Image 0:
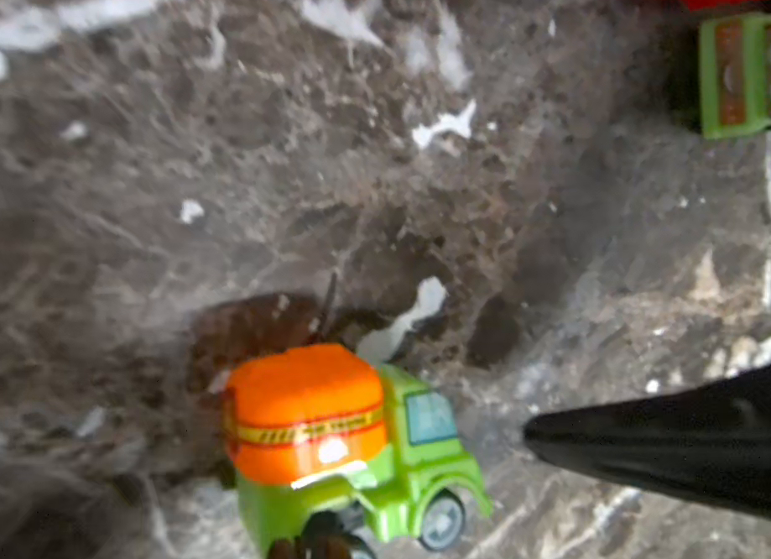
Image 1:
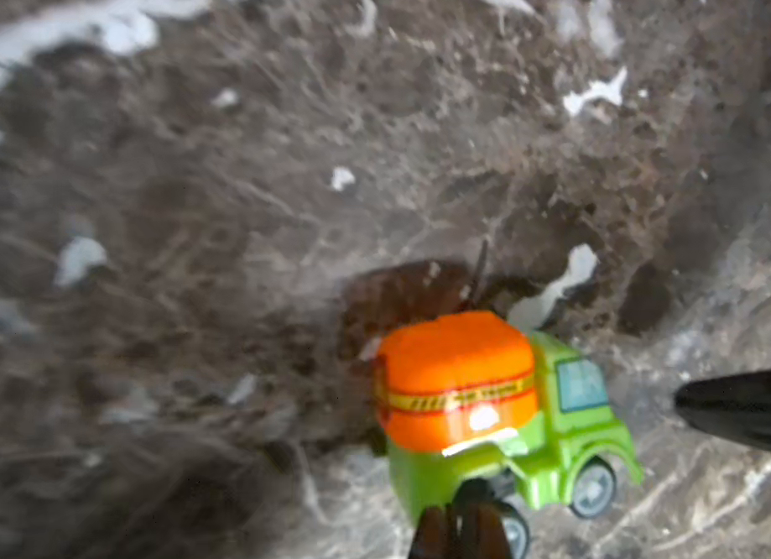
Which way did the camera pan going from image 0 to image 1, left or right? left
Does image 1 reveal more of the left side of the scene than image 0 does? yes
